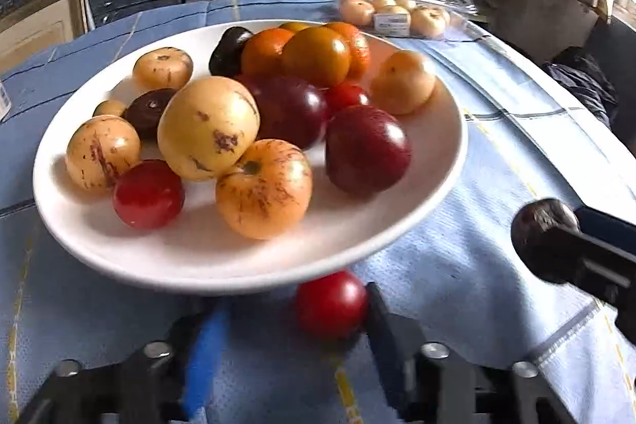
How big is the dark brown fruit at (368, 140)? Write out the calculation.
Real span ≈ 4.0 cm
Opposite edges: (368, 105), (368, 196)
Span in the image = 196 − 105 = 91 px
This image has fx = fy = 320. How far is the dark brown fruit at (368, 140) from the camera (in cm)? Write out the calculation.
Depth = focal length × real span ÷ span in the image = 320 × 4.0 ÷ 91 = 14.1 cm
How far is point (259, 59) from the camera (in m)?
0.18
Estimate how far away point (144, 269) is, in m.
0.11
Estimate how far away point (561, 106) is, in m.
0.24
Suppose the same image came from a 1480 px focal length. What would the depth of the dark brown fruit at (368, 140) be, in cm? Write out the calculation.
Depth = focal length × real span ÷ span in the image = 1480 × 4.0 ÷ 91 = 65.1 cm
